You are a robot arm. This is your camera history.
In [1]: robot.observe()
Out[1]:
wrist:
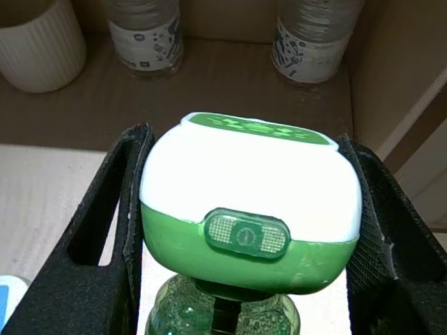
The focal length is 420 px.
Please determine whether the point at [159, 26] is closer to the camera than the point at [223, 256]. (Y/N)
N.
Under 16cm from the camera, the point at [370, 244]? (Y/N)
Y.
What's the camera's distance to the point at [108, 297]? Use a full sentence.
From where the picture was taken, the point at [108, 297] is about 7.2cm away.
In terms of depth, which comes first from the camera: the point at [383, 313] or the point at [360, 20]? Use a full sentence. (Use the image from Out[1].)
Weighing the point at [383, 313] against the point at [360, 20] for camera distance, the nearer is the point at [383, 313].
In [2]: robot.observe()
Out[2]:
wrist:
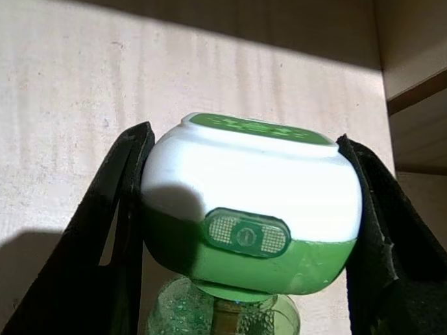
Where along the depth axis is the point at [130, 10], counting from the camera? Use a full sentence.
The camera sees the point at [130, 10] at a depth of 20.8cm.
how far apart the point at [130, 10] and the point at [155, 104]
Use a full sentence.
Going straight from the point at [130, 10] to the point at [155, 104] covers 5.3cm.
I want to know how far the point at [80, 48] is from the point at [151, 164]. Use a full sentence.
distance from the point at [80, 48] to the point at [151, 164] is roughly 12.2cm
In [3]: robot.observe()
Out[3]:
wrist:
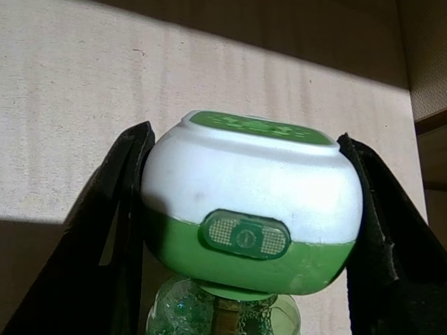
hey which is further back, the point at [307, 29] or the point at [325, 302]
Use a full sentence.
Given the point at [307, 29] and the point at [325, 302], the farther one from the lens is the point at [307, 29].
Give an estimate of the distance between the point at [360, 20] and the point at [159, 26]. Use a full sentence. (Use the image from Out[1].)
As the crow flies, the point at [360, 20] to the point at [159, 26] is 20.3cm.
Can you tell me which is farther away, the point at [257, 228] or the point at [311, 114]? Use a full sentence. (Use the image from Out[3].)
As for the point at [257, 228] and the point at [311, 114], the farther away is the point at [311, 114].
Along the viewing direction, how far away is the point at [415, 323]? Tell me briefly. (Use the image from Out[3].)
The point at [415, 323] sits 7.2cm from the camera.
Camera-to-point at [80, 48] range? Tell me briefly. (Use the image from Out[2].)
Measured from the camera, the point at [80, 48] is 19.0cm away.
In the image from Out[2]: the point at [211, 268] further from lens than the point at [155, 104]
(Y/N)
N.
